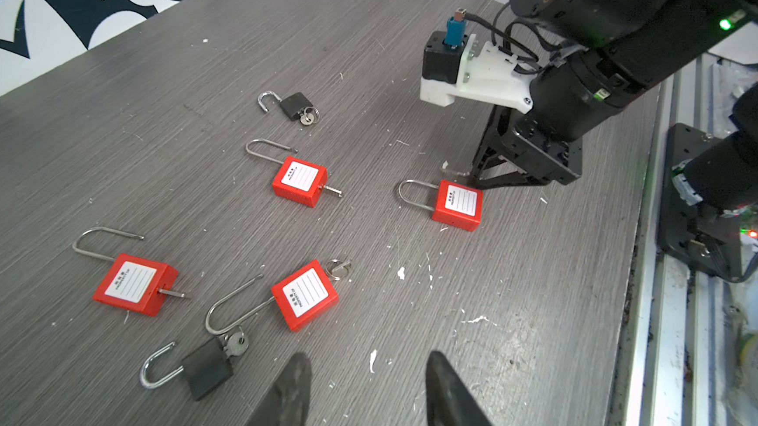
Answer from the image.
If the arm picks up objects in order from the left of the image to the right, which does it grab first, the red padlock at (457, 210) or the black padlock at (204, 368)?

the black padlock

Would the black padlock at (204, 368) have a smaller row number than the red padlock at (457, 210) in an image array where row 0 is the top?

no

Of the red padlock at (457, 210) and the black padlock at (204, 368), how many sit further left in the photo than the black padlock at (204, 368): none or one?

none

